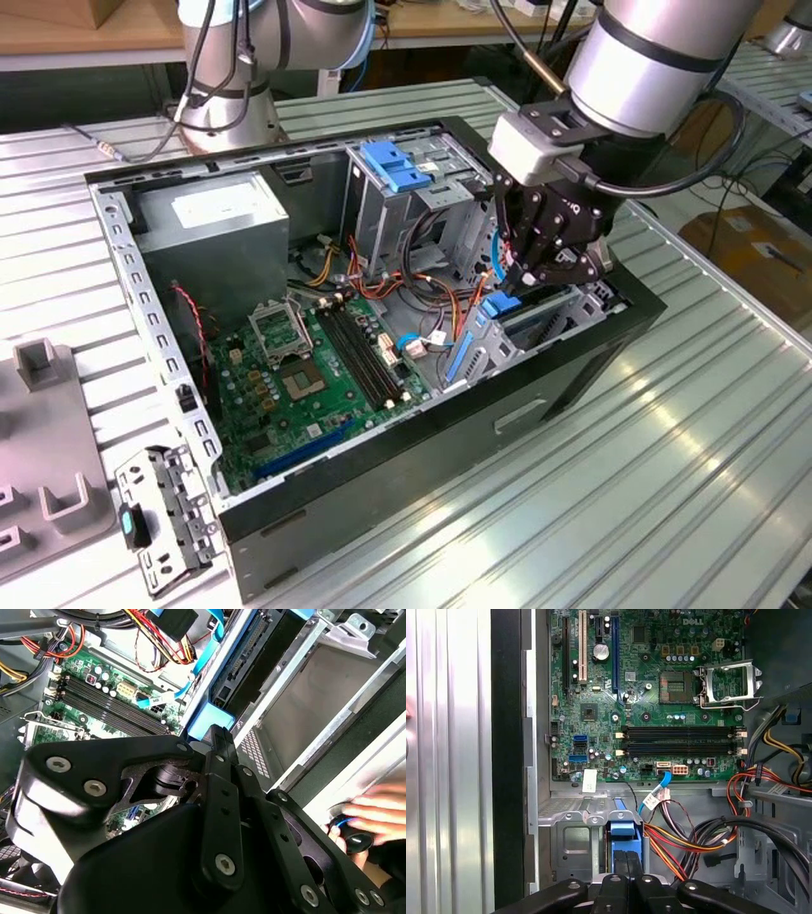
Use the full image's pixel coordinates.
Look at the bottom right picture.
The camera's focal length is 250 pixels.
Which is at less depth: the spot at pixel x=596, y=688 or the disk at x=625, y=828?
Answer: Looks like the disk at x=625, y=828.
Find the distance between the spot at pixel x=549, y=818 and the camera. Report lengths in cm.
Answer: The depth is 18.3cm.
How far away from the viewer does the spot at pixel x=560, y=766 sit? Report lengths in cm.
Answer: Approximately 31.2cm.
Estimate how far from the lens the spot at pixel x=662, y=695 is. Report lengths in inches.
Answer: Around 12.4in.
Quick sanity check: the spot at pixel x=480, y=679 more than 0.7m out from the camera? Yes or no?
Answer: no
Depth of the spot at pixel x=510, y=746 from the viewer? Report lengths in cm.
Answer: Estimated at 15.7cm.
